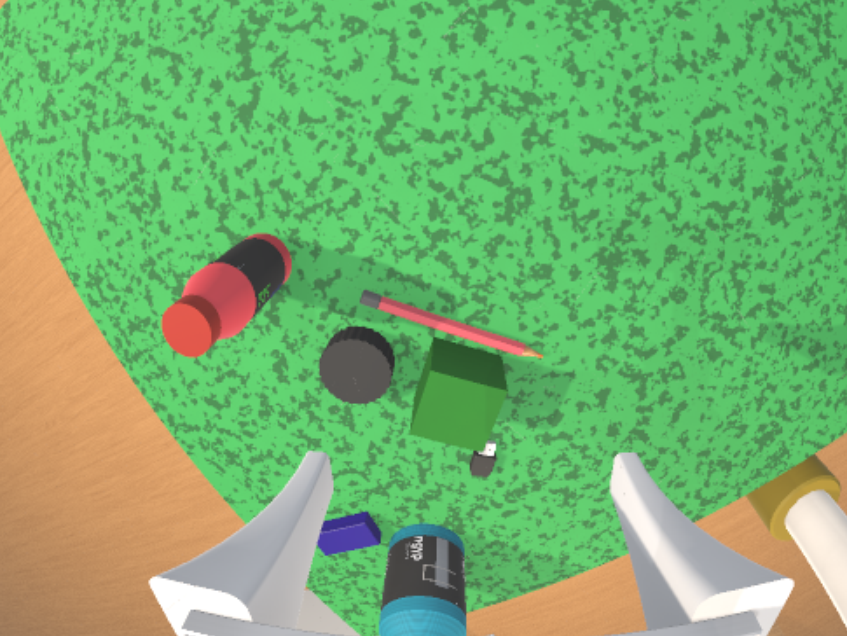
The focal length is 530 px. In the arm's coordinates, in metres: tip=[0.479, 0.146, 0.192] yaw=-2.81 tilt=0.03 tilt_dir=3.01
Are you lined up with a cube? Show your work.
Cube: at (458, 395)
Spot straight below the gripper: (462, 247)
Gap right in the picture ~ -0.003 m
Gap up in the picture ~ -0.086 m
Picture right, in the arm's axes = (cos(yaw), sin(yaw)) = (cos(-2.81), sin(-2.81)) = (-0.946, -0.326)
Picture up, in the arm's axes = (-sin(yaw), cos(yaw)) = (0.326, -0.946)
Move = gap right * picture right + gap up * picture up = -0.003 * (-0.946, -0.326) + (-0.086) * (0.326, -0.946) = (-0.025, 0.082) m
Target = tip + move = (0.479, 0.146) + (-0.025, 0.082) = (0.454, 0.228) m
Length of the move = sqrt((-0.025)**2 + 0.082**2) = 0.086 m
Lined up (within 0.02 m)? 0.086 >= 0.02, so no
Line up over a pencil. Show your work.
Pencil: at (446, 324)
Spot straight below the gripper: (462, 247)
Gap right in the picture ~ -0.011 m
Gap up in the picture ~ -0.053 m
Picture right, in the arm's axes = (cos(yaw), sin(yaw)) = (cos(-2.81), sin(-2.81)) = (-0.946, -0.326)
Picture up, in the arm's axes = (-sin(yaw), cos(yaw)) = (0.326, -0.946)
Move = gap right * picture right + gap up * picture up = -0.011 * (-0.946, -0.326) + (-0.053) * (0.326, -0.946) = (-0.007, 0.054) m
Target = tip + move = (0.479, 0.146) + (-0.007, 0.054) = (0.472, 0.200) m
Length of the move = sqrt((-0.007)**2 + 0.054**2) = 0.054 m
Lined up before the move (within 0.02 m)? 0.054 >= 0.02, so no
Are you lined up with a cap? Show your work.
Cap: at (357, 366)
Spot straight below the gripper: (462, 247)
Gap right in the picture ~ -0.074 m
Gap up in the picture ~ -0.079 m
Picture right, in the arm's axes = (cos(yaw), sin(yaw)) = (cos(-2.81), sin(-2.81)) = (-0.946, -0.326)
Picture up, in the arm's axes = (-sin(yaw), cos(yaw)) = (0.326, -0.946)
Move = gap right * picture right + gap up * picture up = -0.074 * (-0.946, -0.326) + (-0.079) * (0.326, -0.946) = (0.044, 0.099) m
Target = tip + move = (0.479, 0.146) + (0.044, 0.099) = (0.523, 0.245) m
Length of the move = sqrt(0.044**2 + 0.099**2) = 0.108 m
Lined up (within 0.02 m)? 0.108 >= 0.02, so no
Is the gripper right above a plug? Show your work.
Plug: at (484, 462)
Spot straight below the gripper: (462, 247)
Gap right in the picture ~ 0.017 m
Gap up in the picture ~ -0.174 m
Picture right, in the arm's axes = (cos(yaw), sin(yaw)) = (cos(-2.81), sin(-2.81)) = (-0.946, -0.326)
Picture up, in the arm's axes = (-sin(yaw), cos(yaw)) = (0.326, -0.946)
Move = gap right * picture right + gap up * picture up = 0.017 * (-0.946, -0.326) + (-0.174) * (0.326, -0.946) = (-0.073, 0.159) m
Target = tip + move = (0.479, 0.146) + (-0.073, 0.159) = (0.406, 0.305) m
Length of the move = sqrt((-0.073)**2 + 0.159**2) = 0.175 m
Lined up (within 0.02 m)? 0.175 >= 0.02, so no
